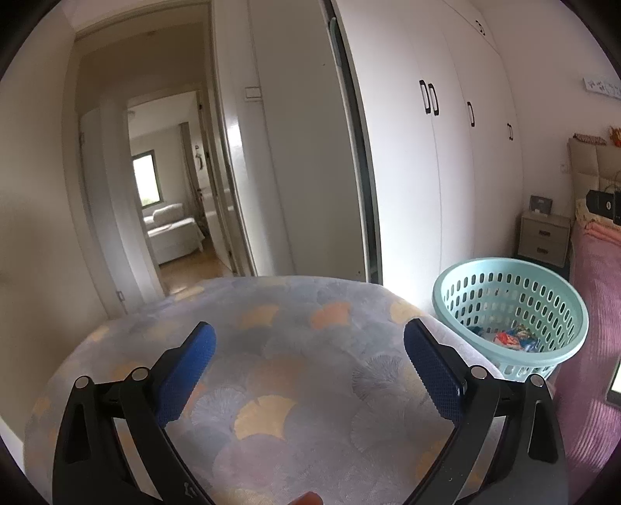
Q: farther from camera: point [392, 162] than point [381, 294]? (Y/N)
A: Y
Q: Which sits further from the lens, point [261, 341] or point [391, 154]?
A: Point [391, 154]
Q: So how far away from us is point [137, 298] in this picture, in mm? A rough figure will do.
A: 1807 mm
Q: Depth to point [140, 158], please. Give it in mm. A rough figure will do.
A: 3667 mm
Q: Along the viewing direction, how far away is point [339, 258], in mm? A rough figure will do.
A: 776 mm
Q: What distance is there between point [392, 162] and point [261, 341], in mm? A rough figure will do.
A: 536 mm
